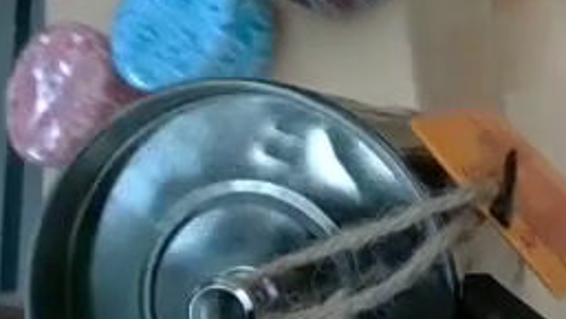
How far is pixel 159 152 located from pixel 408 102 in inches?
6.08

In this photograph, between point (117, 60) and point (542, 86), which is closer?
point (117, 60)

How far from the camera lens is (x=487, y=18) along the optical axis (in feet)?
1.39

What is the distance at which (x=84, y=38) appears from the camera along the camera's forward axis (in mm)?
311

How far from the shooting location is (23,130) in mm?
320

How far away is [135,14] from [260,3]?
51mm

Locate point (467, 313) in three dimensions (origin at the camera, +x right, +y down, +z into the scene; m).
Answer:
(0.023, 0.019, 0.087)

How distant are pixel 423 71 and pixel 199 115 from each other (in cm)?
16.5

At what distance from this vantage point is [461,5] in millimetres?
437

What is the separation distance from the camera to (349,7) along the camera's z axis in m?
0.28

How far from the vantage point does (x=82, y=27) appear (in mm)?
314

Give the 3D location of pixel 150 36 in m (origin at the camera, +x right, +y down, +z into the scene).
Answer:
(-0.050, -0.048, 0.291)

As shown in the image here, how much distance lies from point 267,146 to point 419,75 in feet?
0.53

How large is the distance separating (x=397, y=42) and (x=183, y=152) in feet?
0.54

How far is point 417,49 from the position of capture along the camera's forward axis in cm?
27.6

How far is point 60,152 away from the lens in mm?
306

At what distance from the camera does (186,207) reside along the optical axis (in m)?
0.13

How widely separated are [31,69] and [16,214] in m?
1.74

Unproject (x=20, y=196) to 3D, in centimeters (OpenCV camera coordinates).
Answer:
(-66.9, 9.9, 195.9)
